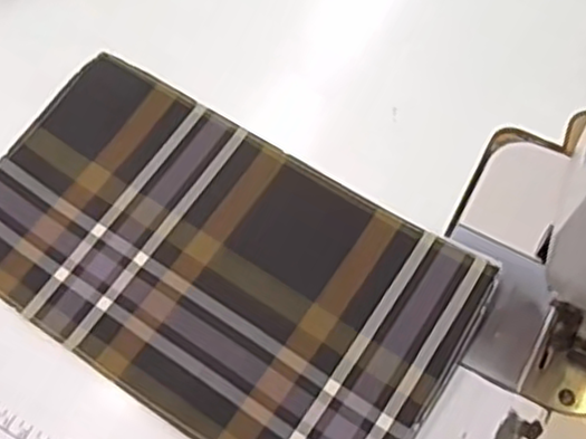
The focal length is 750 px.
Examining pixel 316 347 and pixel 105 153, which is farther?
pixel 105 153

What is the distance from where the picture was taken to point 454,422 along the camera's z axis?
0.350m

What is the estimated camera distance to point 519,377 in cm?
35.9

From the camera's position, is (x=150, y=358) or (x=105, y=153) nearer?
(x=150, y=358)

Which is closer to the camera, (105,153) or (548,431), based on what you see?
(548,431)

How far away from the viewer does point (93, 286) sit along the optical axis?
14.65 inches

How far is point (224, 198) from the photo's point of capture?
0.393 meters

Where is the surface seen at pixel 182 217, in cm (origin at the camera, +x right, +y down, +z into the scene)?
(-5.7, -0.1, 38.8)

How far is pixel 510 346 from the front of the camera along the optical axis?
1.197 feet

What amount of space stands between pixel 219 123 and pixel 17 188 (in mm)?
114

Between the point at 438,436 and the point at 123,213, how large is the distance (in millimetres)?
188

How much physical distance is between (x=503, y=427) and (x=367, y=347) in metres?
0.069

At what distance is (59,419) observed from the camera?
346mm

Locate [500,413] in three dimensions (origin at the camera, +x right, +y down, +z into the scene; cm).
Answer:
(9.3, 8.8, 35.1)

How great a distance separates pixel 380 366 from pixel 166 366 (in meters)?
0.100

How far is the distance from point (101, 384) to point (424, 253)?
0.554 ft

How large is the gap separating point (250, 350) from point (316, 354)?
31mm

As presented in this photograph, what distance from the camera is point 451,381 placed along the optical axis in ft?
1.169

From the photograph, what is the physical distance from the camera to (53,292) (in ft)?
1.217

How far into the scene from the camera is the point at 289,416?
1.145ft

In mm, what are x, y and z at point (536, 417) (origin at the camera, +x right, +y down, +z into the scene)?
(109, 89, 351)
